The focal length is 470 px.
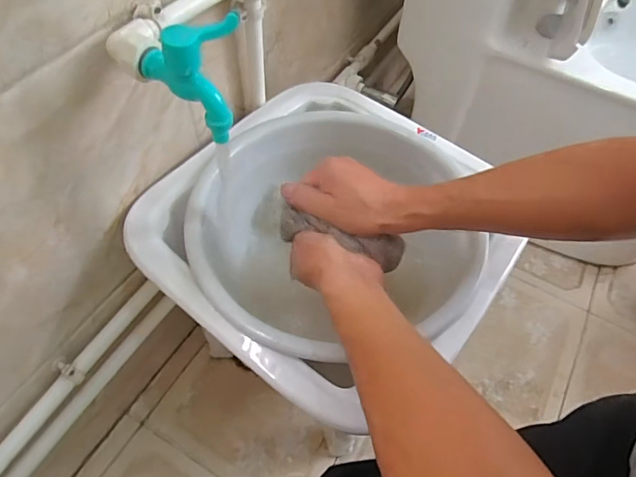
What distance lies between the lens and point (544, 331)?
2.938 ft

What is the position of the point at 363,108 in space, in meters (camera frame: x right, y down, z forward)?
(0.065, -0.183, 0.652)

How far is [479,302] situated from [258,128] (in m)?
0.353

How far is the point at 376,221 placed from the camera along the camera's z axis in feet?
1.491

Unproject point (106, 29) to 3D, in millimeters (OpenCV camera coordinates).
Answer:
(-192, -189, 424)

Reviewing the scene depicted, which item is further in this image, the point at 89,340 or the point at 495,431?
the point at 89,340

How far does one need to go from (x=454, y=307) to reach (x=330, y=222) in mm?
155

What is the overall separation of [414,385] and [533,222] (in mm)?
199

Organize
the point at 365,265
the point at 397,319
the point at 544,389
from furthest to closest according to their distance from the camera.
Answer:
the point at 544,389 > the point at 365,265 > the point at 397,319

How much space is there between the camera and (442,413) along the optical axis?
29.9 cm

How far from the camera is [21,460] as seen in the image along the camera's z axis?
554mm

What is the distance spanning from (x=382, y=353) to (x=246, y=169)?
0.359 m

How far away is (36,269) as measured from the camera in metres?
0.482

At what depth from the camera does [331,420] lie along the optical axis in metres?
0.426

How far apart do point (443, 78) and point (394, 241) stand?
45.3 cm

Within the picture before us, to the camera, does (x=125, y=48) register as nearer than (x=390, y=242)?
Yes

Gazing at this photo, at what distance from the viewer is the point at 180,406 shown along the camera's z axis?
0.780 meters

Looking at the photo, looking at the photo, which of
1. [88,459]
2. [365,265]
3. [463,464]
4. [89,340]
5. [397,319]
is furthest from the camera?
[88,459]

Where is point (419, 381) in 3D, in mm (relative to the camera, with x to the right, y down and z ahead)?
(70, 99, 322)

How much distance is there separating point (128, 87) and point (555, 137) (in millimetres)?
704

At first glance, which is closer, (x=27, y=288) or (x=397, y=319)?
(x=397, y=319)

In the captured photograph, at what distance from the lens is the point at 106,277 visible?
0.580 m

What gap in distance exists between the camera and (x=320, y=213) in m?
0.461
